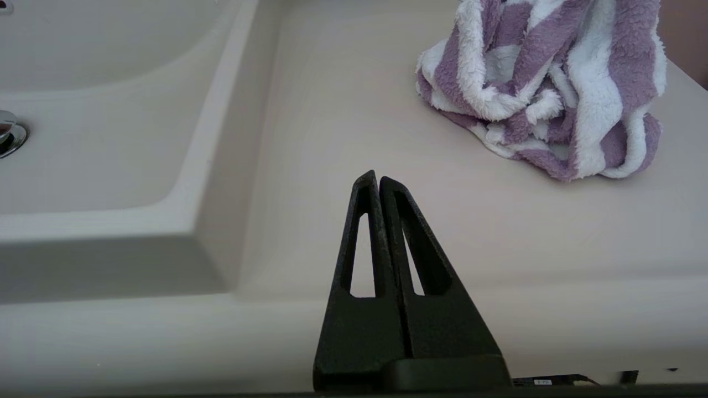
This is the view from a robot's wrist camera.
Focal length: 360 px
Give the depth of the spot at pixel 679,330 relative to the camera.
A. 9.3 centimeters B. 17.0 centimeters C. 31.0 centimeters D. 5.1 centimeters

B. 17.0 centimeters

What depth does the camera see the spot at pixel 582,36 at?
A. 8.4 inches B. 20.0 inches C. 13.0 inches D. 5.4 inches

A. 8.4 inches

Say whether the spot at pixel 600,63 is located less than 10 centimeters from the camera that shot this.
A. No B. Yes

A. No

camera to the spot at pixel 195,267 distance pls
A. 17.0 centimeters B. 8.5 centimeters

A. 17.0 centimeters

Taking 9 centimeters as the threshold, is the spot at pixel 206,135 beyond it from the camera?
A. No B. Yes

B. Yes

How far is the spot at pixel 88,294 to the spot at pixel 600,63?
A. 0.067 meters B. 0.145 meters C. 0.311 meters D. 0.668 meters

C. 0.311 meters

